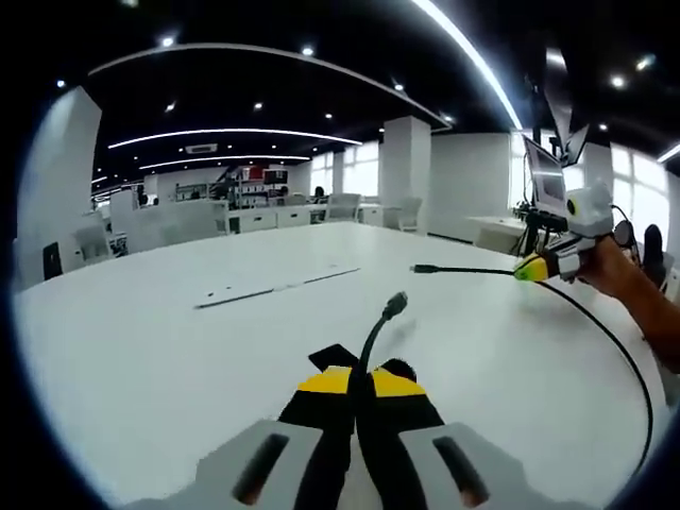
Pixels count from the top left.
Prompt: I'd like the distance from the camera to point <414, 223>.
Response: Approx. 361.9 cm.

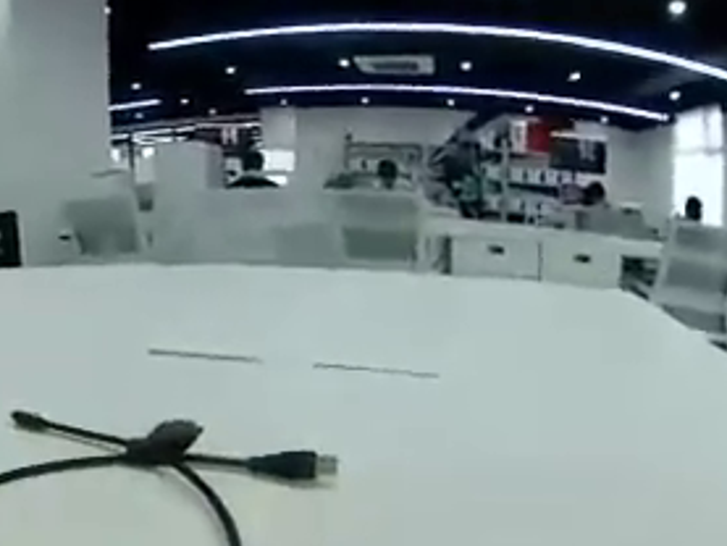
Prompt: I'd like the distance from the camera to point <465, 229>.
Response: Approx. 246.9 cm.

